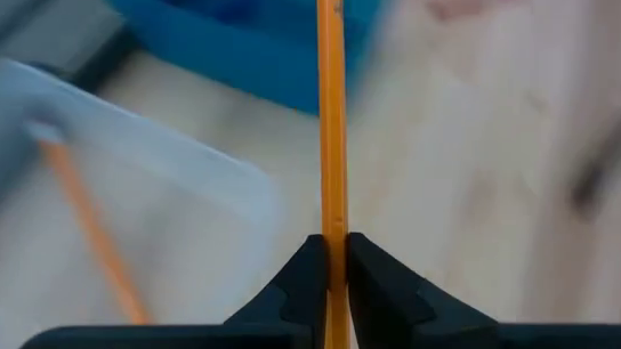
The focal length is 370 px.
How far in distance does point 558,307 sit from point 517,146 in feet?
0.346

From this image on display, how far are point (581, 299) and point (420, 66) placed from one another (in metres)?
0.186

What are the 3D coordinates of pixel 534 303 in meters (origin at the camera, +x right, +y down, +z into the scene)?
(0.126, 0.073, 0.208)

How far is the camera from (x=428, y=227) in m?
0.228

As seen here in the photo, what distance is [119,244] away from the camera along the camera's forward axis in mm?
219

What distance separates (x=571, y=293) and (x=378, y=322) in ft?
0.645

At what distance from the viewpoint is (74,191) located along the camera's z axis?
235mm

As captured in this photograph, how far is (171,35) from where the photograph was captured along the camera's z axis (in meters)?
0.255

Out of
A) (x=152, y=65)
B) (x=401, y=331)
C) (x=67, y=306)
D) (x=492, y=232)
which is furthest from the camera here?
(x=152, y=65)

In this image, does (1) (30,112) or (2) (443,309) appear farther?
(1) (30,112)

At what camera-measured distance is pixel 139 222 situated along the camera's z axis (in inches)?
8.92

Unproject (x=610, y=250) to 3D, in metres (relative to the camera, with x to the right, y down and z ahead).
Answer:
(0.179, 0.046, 0.223)

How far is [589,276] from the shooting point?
21.6 centimetres

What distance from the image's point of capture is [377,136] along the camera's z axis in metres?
0.258

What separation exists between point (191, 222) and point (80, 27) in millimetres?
190

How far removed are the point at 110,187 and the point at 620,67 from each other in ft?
1.248

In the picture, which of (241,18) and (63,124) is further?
(241,18)

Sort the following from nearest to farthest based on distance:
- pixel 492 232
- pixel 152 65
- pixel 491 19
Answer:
1. pixel 492 232
2. pixel 152 65
3. pixel 491 19

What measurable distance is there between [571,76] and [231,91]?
0.839ft

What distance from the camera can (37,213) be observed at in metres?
0.226

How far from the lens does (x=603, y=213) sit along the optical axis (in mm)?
233

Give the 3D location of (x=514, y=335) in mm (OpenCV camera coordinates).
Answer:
(19, 15, 35)

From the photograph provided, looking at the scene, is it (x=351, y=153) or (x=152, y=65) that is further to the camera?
(x=152, y=65)
